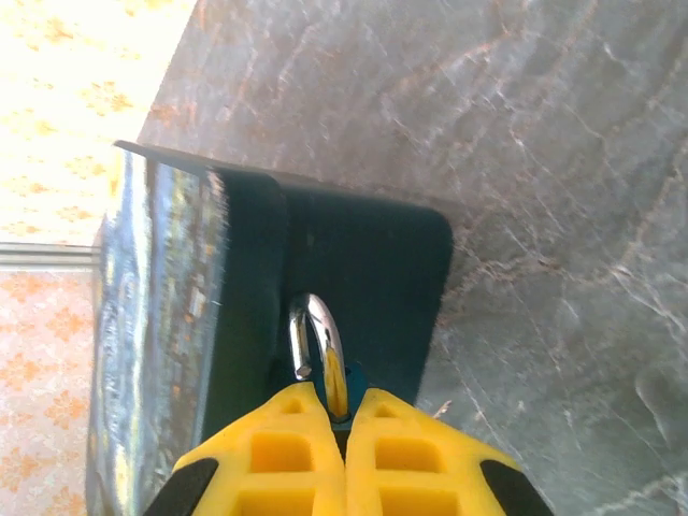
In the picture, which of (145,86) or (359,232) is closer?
(359,232)

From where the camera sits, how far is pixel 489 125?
12.1cm

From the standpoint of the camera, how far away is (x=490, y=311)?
0.389 feet

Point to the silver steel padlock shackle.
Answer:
[313, 339]

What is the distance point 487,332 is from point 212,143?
23.7 cm

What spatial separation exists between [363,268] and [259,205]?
34 mm

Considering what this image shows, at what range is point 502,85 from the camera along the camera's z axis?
11.8 centimetres

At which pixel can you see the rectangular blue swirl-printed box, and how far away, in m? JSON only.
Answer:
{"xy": [355, 259], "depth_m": 0.104}

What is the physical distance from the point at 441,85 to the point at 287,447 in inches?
4.53

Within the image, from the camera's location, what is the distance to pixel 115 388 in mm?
157

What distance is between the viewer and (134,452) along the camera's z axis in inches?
5.24

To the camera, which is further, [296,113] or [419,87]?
[296,113]

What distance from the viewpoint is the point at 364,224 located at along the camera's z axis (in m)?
0.104

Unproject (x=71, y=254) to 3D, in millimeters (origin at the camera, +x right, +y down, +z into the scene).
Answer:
(-488, 0, 735)

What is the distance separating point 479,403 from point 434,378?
17mm

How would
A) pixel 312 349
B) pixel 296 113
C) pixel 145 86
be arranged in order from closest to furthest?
pixel 312 349
pixel 296 113
pixel 145 86

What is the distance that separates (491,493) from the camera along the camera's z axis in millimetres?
56

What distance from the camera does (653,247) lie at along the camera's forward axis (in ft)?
0.292

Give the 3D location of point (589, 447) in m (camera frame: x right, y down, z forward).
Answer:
(0.056, 0.045, 0.097)
